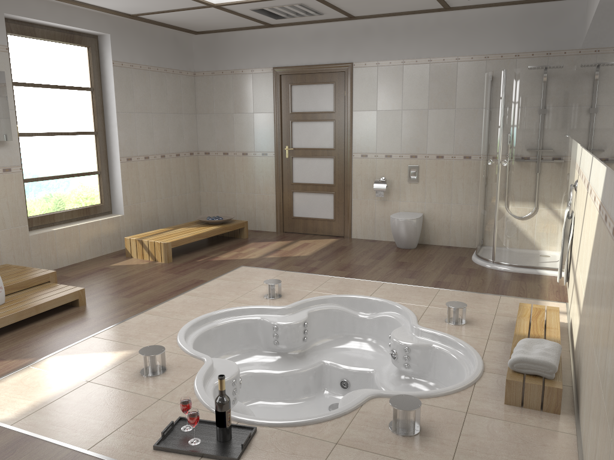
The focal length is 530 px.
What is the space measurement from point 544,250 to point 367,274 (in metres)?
1.67

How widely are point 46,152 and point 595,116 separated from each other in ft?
16.8

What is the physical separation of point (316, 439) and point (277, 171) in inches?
192

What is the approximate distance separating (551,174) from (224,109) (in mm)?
4203

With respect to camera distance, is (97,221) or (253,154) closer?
(97,221)

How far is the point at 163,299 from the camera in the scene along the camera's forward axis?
14.5 feet

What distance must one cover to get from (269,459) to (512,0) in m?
4.93

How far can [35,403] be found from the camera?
2778 mm

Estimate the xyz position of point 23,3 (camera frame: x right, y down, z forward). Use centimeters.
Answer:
(-259, -208, 487)

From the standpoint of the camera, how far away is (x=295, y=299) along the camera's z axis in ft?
14.4

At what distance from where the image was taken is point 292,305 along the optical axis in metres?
4.19

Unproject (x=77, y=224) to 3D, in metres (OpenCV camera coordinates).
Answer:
(-2.43, -0.06, 5.64)

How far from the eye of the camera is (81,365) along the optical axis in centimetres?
322

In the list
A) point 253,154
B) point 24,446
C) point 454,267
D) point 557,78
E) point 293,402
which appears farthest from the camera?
point 253,154

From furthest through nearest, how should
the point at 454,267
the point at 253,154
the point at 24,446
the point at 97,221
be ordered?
the point at 253,154, the point at 97,221, the point at 454,267, the point at 24,446

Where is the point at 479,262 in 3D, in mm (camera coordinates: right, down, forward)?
(1752, 332, 5404)

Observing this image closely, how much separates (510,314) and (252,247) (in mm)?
3187

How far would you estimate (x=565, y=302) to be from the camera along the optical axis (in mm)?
4236

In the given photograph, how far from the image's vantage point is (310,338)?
431 centimetres

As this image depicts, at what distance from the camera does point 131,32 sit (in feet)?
20.1

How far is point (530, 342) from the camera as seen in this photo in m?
2.95

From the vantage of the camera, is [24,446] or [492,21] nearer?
[24,446]

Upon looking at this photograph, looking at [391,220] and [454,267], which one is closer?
[454,267]
